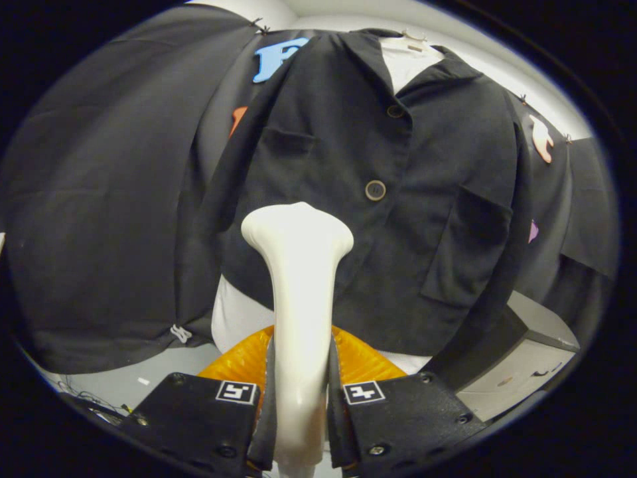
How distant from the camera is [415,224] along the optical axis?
0.223 m

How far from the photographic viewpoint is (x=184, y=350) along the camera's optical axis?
0.944 metres

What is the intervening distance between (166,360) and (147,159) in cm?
121.3

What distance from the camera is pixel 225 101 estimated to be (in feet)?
2.015

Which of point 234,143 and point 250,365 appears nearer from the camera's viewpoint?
point 250,365

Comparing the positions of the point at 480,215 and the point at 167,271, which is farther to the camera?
the point at 167,271

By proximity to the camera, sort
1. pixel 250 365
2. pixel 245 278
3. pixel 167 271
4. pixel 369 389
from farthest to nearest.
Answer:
pixel 167 271, pixel 245 278, pixel 250 365, pixel 369 389

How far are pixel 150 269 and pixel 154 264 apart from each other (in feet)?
0.103

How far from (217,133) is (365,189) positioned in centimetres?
73.5

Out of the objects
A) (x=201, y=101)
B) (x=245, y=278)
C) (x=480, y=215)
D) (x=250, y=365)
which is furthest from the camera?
(x=201, y=101)

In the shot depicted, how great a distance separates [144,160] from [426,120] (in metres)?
0.788

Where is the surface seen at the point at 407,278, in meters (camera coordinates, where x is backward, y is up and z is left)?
(-0.228, -0.052, -0.103)

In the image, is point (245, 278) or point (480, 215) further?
point (245, 278)

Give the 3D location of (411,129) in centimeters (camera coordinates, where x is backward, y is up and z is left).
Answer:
(-21.0, 15.2, -11.5)

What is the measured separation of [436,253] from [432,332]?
0.385 ft

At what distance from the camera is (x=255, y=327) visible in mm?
265

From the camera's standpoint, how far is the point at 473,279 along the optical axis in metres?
0.204

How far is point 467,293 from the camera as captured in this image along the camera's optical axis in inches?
8.13

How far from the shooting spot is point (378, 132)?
0.222 metres

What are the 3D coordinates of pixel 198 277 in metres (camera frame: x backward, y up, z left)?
(-0.933, -0.222, 0.595)

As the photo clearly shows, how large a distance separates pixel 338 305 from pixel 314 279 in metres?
0.139

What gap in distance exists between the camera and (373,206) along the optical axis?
0.767ft

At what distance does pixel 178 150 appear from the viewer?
1.950 feet
